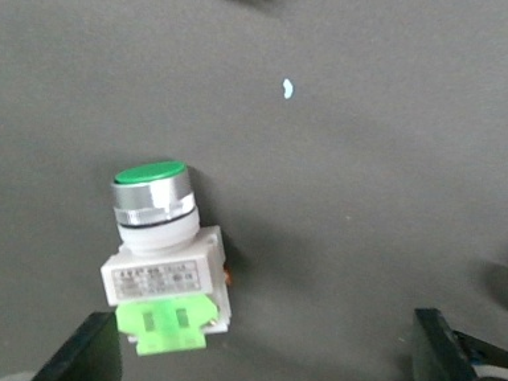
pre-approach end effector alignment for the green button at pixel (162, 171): Left 37 mm, then up 54 mm.
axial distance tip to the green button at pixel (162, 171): 17 mm.
